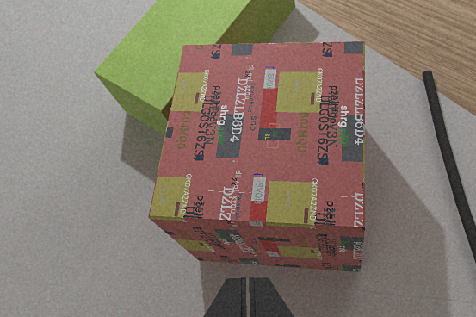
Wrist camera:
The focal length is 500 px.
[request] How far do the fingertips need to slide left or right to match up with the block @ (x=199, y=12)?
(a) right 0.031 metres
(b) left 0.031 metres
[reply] (b) left 0.031 metres
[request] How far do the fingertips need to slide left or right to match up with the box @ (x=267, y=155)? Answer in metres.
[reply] Right 0.010 metres
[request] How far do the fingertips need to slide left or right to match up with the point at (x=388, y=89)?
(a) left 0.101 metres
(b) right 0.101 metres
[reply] (b) right 0.101 metres
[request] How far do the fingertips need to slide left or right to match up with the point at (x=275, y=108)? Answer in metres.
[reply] Right 0.015 metres
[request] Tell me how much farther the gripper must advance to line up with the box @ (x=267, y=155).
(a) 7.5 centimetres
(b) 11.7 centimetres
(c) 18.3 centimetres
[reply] (a) 7.5 centimetres
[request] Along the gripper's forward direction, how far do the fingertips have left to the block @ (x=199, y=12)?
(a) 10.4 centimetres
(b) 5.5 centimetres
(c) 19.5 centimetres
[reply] (c) 19.5 centimetres
